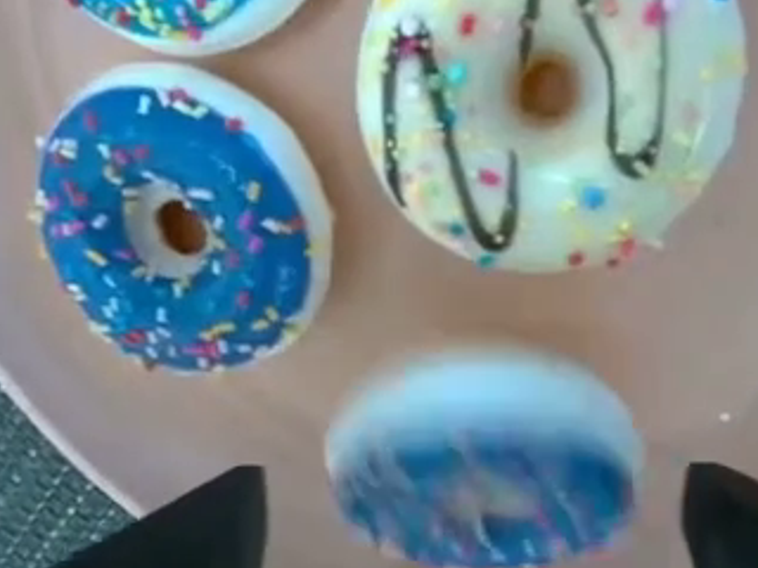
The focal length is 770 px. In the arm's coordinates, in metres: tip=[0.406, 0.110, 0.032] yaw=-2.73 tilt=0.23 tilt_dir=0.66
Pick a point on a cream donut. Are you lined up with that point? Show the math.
Cream donut: pixel (555, 55)
Where the gripper would land: (485, 491)
Error right in the picture ~ 0.006 m
Error up in the picture ~ 0.059 m
Picture right, in the arm's axes = (cos(yaw), sin(yaw)) = (cos(-2.73), sin(-2.73)) = (-0.916, -0.400)
Picture up, in the arm's axes = (-sin(yaw), cos(yaw)) = (0.400, -0.916)
Move = error right * picture right + error up * picture up = 0.006 * (-0.916, -0.400) + 0.059 * (0.400, -0.916) = (0.018, -0.056) m
Goal = tip + move = (0.406, 0.110) + (0.018, -0.056) = (0.424, 0.054) m
Distance to move = sqrt(0.018**2 + (-0.056)**2) = 0.059 m
Lined up (within 0.02 m)? 0.059 >= 0.02, so no
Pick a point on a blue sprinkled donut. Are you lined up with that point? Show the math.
Blue sprinkled donut: pixel (486, 443)
Where the gripper would land: (485, 491)
Error right in the picture ~ -0.001 m
Error up in the picture ~ 0.006 m
Picture right, in the arm's axes = (cos(yaw), sin(yaw)) = (cos(-2.73), sin(-2.73)) = (-0.916, -0.400)
Picture up, in the arm's axes = (-sin(yaw), cos(yaw)) = (0.400, -0.916)
Move = error right * picture right + error up * picture up = -0.001 * (-0.916, -0.400) + 0.006 * (0.400, -0.916) = (0.003, -0.005) m
Goal = tip + move = (0.406, 0.110) + (0.003, -0.005) = (0.409, 0.105) m
Distance to move = sqrt(0.003**2 + (-0.005)**2) = 0.006 m
Lined up (within 0.02 m)? 0.006 < 0.02, so yes
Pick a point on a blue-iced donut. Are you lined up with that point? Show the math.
Blue-iced donut: pixel (164, 140)
Where the gripper would land: (485, 491)
Error right in the picture ~ -0.048 m
Error up in the picture ~ 0.048 m
Picture right, in the arm's axes = (cos(yaw), sin(yaw)) = (cos(-2.73), sin(-2.73)) = (-0.916, -0.400)
Picture up, in the arm's axes = (-sin(yaw), cos(yaw)) = (0.400, -0.916)
Move = error right * picture right + error up * picture up = -0.048 * (-0.916, -0.400) + 0.048 * (0.400, -0.916) = (0.063, -0.025) m
Goal = tip + move = (0.406, 0.110) + (0.063, -0.025) = (0.469, 0.085) m
Distance to move = sqrt(0.063**2 + (-0.025)**2) = 0.068 m
Lined up (within 0.02 m)? 0.068 >= 0.02, so no
